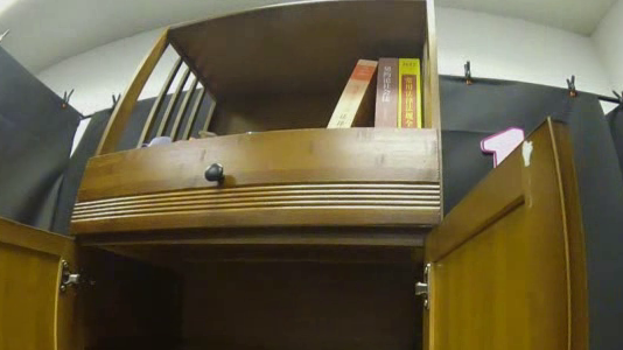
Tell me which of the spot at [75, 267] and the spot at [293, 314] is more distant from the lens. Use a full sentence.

Of the spot at [75, 267] and the spot at [293, 314], the camera is farther from the spot at [293, 314].

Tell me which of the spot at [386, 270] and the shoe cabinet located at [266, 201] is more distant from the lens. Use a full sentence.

Of the spot at [386, 270] and the shoe cabinet located at [266, 201], the camera is farther from the spot at [386, 270].

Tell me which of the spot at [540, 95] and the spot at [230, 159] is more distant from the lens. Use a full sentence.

Of the spot at [540, 95] and the spot at [230, 159], the camera is farther from the spot at [540, 95].

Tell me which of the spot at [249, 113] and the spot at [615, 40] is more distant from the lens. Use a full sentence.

Of the spot at [249, 113] and the spot at [615, 40], the camera is farther from the spot at [615, 40].

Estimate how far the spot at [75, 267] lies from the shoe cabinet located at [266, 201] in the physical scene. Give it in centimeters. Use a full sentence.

The vector from the shoe cabinet located at [266, 201] to the spot at [75, 267] has a length of 37 centimetres.

